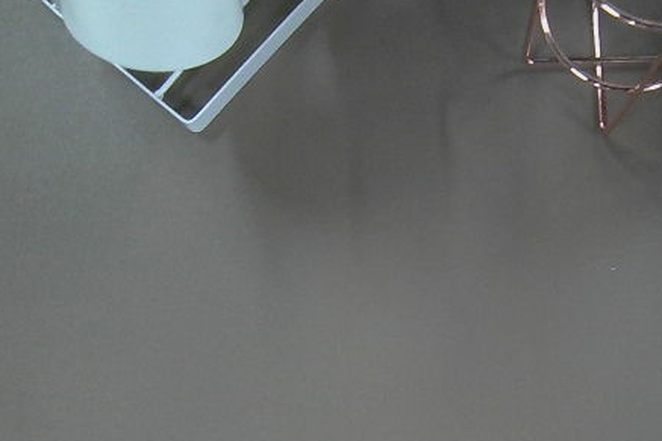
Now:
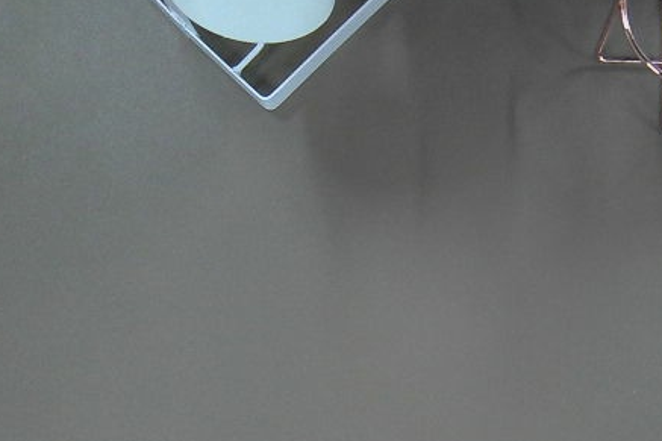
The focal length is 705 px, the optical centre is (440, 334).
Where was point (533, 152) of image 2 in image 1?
[467, 160]
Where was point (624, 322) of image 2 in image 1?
[568, 328]
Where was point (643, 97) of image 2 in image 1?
[575, 97]
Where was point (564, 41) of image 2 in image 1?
[493, 45]
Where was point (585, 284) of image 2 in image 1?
[526, 292]
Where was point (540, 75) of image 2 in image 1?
[470, 80]
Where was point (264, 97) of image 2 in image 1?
[188, 120]
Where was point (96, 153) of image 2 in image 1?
[21, 188]
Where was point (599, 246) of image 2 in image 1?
[538, 252]
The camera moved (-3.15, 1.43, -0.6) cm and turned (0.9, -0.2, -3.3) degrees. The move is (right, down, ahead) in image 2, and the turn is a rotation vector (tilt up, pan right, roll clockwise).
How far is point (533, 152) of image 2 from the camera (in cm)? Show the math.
In image 1: (467, 160)
Lens distortion: small
Without the rotation = (467, 160) rotated by (-0.9, 0.2, 3.3) degrees = (479, 174)
Shift in x = 479 - 533 = -54 px
Pixels from centre = 479 - 440 = 39 px
Depth = (focal length * move right - pixels from centre * move ahead) / shift = (705 * (-3.15) - 39 * (-0.6)) / (-54) = (-2220.75 - (-23.4)) / (-54) = -2197.35 / (-54) = 40.7 cm
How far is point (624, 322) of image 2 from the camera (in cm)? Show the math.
In image 1: (568, 328)
Lens distortion: small
Without the rotation = (568, 328) rotated by (-0.9, 0.2, 3.3) degrees = (570, 347)
Shift in x = 570 - 624 = -54 px
Pixels from centre = 570 - 440 = 130 px
Depth = (focal length * move right - pixels from centre * move ahead) / shift = (705 * (-3.15) - 130 * (-0.6)) / (-54) = (-2220.75 - (-78)) / (-54) = -2142.75 / (-54) = 39.7 cm
